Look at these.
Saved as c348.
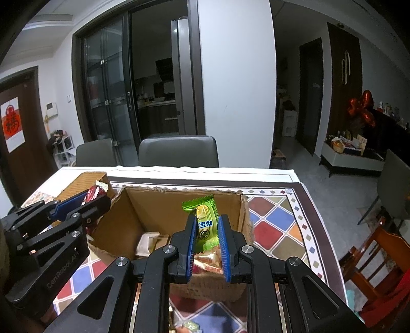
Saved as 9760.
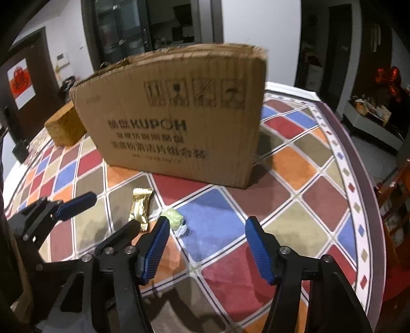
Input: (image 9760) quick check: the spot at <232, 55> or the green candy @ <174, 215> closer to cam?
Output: spot at <232, 55>
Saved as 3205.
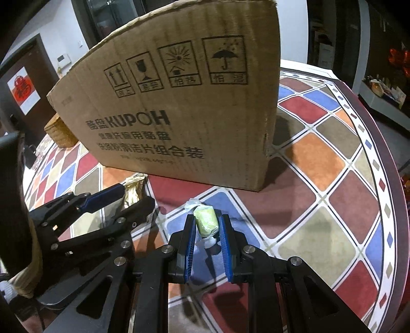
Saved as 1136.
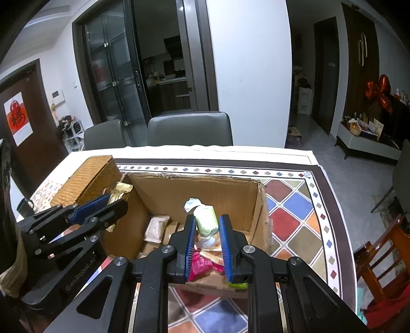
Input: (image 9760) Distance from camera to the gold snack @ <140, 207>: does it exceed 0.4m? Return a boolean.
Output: false
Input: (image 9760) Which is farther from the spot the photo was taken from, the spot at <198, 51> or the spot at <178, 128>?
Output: spot at <198, 51>
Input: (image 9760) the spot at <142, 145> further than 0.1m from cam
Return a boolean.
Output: true
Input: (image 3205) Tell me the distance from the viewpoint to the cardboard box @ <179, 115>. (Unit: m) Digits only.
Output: 0.088
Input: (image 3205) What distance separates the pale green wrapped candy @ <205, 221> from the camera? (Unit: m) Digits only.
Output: 0.121
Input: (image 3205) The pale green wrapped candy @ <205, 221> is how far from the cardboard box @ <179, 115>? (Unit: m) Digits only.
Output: 0.080
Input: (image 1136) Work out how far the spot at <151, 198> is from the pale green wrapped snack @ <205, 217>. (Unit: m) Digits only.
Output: 0.202
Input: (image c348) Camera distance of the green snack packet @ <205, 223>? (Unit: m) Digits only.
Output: 0.115
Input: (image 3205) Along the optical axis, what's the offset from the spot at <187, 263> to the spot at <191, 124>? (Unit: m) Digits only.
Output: 0.021
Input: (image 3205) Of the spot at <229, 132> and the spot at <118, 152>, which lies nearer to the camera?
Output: spot at <229, 132>
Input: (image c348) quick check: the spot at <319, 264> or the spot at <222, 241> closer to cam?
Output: spot at <222, 241>
